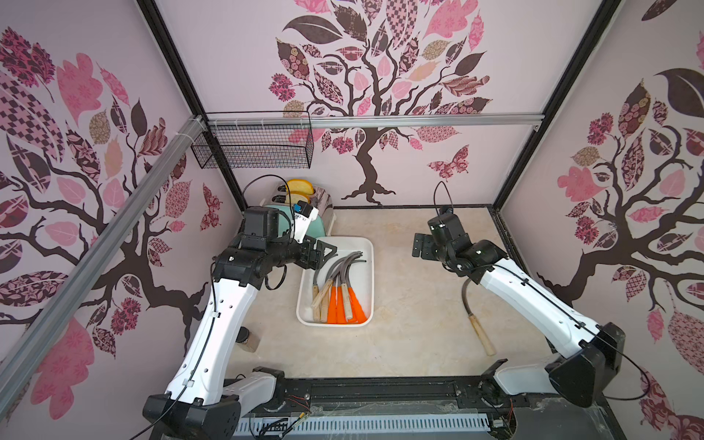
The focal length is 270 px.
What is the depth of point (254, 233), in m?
0.509
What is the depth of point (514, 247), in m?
1.153
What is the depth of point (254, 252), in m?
0.479
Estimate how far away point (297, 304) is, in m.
0.864
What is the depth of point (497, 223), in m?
1.211
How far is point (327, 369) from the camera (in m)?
0.797
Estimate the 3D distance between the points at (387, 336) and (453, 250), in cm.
43.8
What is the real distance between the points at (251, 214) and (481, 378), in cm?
69.1
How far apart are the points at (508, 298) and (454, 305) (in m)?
0.459
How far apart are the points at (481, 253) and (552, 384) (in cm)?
25.3
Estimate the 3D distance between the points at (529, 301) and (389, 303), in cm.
53.8
